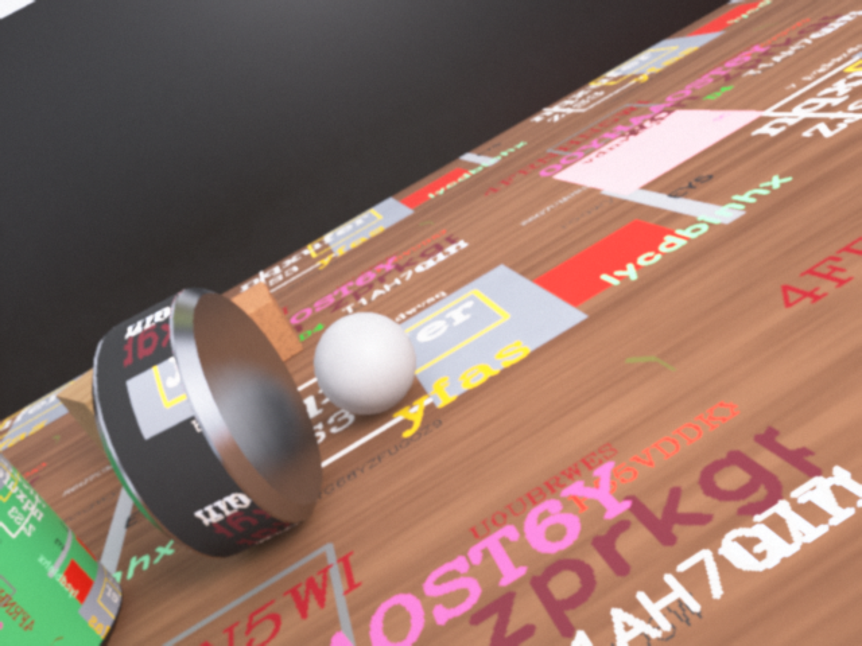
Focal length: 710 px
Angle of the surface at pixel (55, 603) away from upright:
0°
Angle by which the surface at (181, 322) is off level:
49°
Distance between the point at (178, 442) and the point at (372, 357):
8 centimeters
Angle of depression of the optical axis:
22°
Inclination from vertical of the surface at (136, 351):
63°
